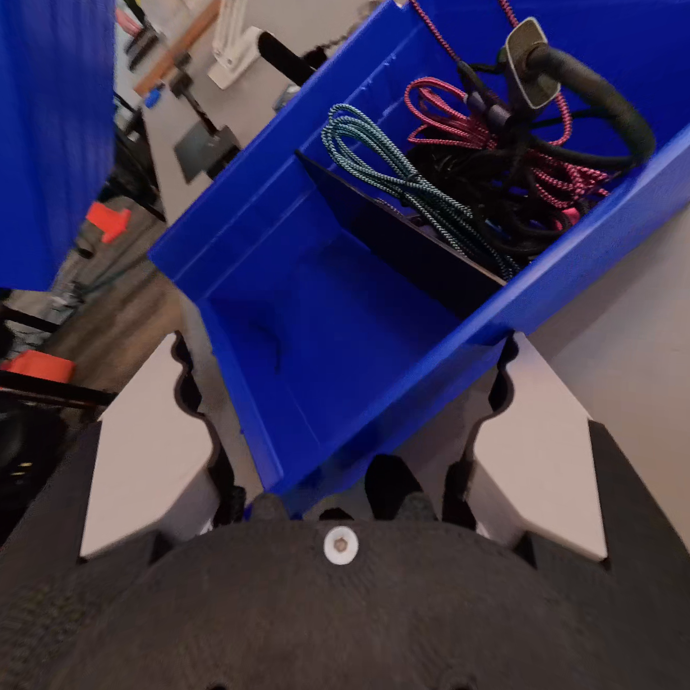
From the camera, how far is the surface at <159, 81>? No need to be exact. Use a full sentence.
The photo places the surface at <159, 81> at a depth of 109 centimetres.
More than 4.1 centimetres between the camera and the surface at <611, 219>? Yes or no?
yes
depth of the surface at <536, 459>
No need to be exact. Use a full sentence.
As far as I can tell, the surface at <536, 459> is 7 centimetres from the camera.
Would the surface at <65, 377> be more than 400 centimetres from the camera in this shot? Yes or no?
no
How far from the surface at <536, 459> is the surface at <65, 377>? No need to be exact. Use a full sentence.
The distance separating the surface at <65, 377> and the surface at <536, 459> is roughly 276 centimetres.
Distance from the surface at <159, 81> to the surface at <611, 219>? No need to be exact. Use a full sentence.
The surface at <611, 219> and the surface at <159, 81> sit about 159 centimetres from each other.
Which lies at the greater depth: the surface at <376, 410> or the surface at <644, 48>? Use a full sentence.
Out of the surface at <376, 410> and the surface at <644, 48>, the one further from the camera is the surface at <644, 48>.
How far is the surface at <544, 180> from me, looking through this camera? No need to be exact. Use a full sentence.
From the lens, the surface at <544, 180> is about 15 centimetres away.
